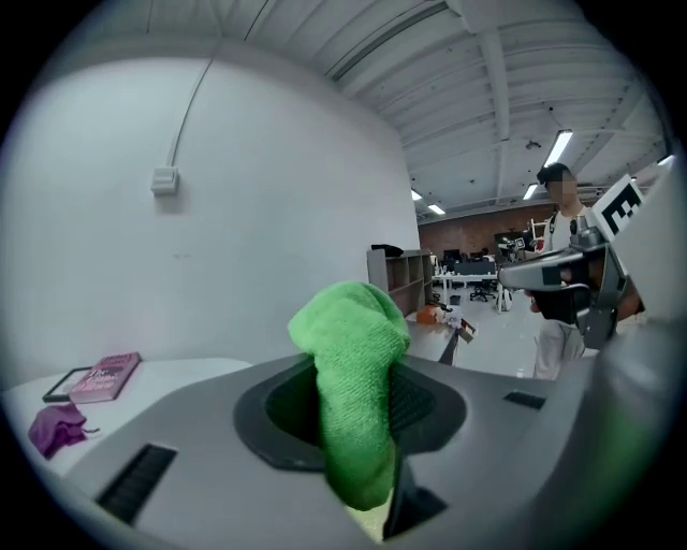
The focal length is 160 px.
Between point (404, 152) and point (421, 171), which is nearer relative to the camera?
point (404, 152)

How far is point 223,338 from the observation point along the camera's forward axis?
18.57 inches

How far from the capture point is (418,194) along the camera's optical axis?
9.104 feet

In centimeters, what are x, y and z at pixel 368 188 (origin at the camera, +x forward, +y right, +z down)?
(106.1, 17.9, -60.3)

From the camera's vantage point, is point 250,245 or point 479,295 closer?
point 250,245

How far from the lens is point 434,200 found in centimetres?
397.5

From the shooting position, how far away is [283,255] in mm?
648

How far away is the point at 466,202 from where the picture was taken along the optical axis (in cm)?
402.3

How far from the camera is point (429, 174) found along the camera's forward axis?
2655 mm

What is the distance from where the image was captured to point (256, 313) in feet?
1.84

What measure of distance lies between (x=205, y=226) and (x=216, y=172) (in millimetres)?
215

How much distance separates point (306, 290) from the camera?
2.349 ft

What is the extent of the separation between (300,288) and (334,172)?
2.243 feet

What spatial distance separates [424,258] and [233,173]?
1.60 meters

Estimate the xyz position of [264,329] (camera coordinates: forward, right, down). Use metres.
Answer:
(0.577, -0.308, 0.218)

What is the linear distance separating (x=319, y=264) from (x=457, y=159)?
3118 millimetres

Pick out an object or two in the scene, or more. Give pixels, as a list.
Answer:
- green cloth (350, 376)

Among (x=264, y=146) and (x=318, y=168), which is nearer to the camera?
(x=264, y=146)
